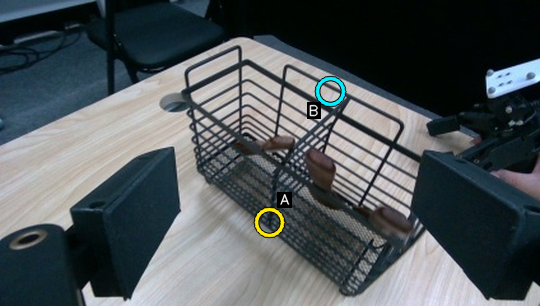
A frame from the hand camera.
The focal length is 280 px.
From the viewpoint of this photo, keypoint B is 47.8 cm away.
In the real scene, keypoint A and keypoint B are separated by 28.5 cm, point to point.
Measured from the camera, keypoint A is 28.4 cm away.
